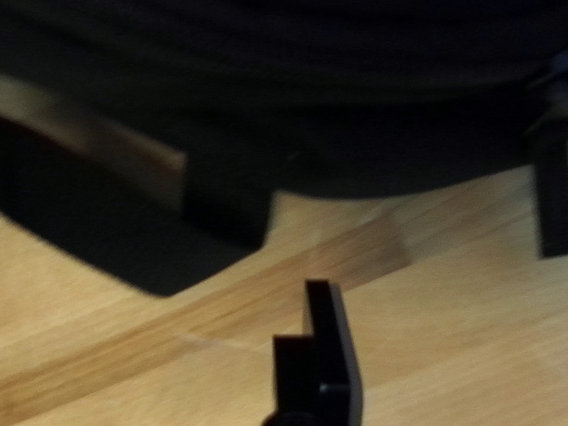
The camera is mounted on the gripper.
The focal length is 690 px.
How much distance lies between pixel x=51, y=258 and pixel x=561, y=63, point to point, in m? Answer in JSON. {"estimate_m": 0.143}
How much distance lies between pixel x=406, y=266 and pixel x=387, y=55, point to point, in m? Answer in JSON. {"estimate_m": 0.085}
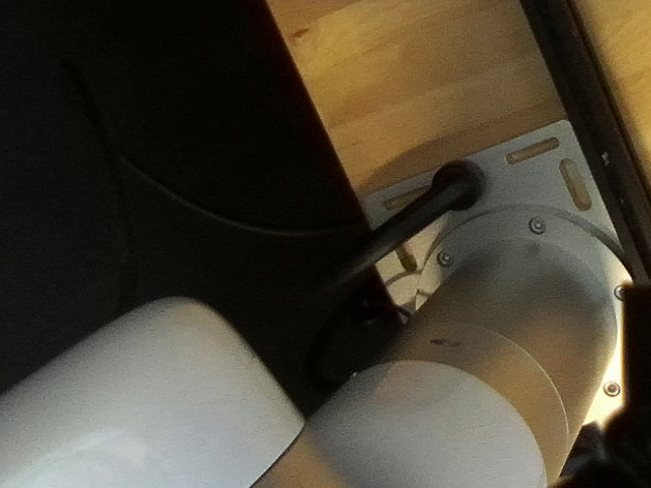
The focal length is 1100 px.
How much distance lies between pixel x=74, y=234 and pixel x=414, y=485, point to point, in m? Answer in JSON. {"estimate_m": 0.563}
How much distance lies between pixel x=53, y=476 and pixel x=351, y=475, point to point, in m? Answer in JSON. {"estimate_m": 0.109}
